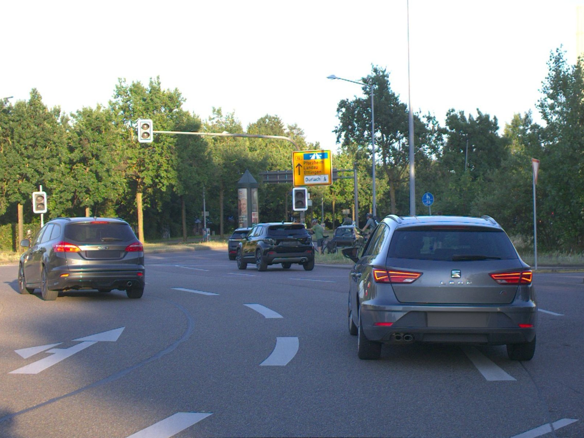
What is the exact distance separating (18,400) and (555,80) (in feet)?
131

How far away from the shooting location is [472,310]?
10963mm

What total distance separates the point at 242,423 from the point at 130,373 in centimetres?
310

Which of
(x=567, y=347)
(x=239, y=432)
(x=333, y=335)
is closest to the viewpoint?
(x=239, y=432)

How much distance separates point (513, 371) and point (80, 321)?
746 cm

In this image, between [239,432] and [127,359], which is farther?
[127,359]

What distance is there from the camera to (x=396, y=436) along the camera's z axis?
818 cm

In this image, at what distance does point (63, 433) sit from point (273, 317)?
9.64 metres

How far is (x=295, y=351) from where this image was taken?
1329cm

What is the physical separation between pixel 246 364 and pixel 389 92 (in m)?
66.0

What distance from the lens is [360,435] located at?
820 cm

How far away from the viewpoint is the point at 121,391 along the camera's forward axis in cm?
1024

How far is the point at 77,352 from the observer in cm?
1313

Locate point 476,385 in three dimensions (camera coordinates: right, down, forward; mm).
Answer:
(1571, 1410, 10621)

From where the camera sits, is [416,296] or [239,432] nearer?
[239,432]

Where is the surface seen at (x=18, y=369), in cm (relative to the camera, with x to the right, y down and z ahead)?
(-256, 140, 1172)

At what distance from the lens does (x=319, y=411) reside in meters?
9.22

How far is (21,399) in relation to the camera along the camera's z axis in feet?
32.3

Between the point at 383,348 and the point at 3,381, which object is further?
the point at 383,348

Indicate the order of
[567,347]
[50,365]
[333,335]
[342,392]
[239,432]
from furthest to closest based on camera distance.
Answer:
[333,335] > [567,347] > [50,365] > [342,392] > [239,432]

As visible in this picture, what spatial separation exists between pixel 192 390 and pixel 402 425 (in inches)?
91.8

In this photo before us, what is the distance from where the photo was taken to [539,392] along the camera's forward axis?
1012cm

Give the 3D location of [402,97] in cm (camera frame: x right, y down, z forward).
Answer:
(676, -742, 7676)
